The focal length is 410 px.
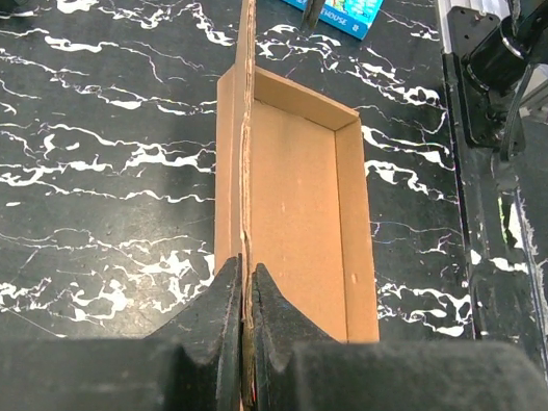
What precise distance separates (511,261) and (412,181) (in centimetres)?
12.6

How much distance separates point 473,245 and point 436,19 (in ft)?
0.958

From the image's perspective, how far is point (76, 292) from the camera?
0.307 m

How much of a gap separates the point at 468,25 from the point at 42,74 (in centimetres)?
49.0

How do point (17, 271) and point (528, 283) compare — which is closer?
point (17, 271)

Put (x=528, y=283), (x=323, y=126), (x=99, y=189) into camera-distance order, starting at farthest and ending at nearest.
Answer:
(x=528, y=283), (x=323, y=126), (x=99, y=189)

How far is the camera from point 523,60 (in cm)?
42.0

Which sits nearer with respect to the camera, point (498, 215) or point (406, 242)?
point (406, 242)

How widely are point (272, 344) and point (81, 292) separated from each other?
28.1 cm

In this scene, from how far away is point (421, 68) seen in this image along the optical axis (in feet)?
1.591

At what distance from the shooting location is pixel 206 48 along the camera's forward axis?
423mm

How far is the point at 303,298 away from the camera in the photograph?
0.316m

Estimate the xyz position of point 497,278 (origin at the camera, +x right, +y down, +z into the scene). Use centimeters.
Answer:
(21.9, 7.1, 40.5)

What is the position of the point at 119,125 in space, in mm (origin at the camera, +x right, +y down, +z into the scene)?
(-142, -73, 369)

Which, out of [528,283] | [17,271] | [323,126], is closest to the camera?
[17,271]

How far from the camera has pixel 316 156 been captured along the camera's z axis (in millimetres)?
361

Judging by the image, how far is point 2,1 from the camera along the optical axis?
1.260 feet

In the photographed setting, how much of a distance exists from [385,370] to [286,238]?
287 mm

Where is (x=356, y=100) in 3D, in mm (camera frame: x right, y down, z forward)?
(87, -112, 444)

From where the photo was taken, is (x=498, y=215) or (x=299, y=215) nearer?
(x=299, y=215)

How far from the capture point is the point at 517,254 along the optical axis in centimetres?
41.9

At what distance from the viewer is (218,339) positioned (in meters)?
0.077

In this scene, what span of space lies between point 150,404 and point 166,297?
0.307 metres
